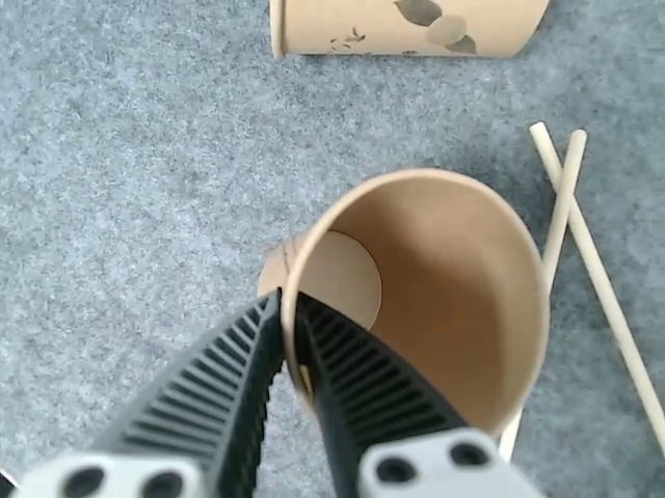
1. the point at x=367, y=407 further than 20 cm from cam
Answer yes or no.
No.
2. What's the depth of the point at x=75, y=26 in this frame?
18.5 cm.
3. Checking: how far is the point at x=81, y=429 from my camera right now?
21.2 cm.
